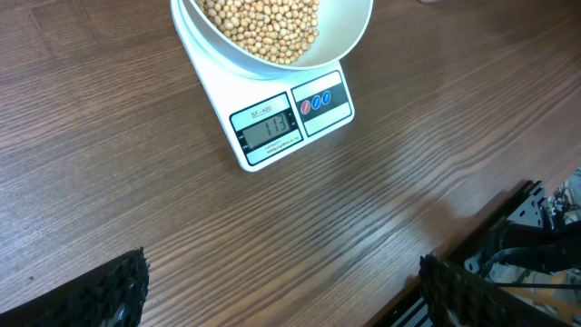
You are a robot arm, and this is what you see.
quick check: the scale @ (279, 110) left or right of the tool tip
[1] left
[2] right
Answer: 1
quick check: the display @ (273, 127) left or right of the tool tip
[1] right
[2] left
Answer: 2
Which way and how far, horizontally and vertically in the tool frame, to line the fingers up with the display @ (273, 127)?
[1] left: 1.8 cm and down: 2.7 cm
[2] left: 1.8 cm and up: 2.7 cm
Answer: 1
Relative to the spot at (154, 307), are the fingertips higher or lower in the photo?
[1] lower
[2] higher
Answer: 2
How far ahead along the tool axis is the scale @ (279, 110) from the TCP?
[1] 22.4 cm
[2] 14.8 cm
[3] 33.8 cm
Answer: 1
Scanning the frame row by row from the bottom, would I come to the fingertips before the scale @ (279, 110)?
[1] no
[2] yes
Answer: 2
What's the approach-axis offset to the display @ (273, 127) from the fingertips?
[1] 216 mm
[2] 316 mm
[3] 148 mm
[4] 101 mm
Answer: 1
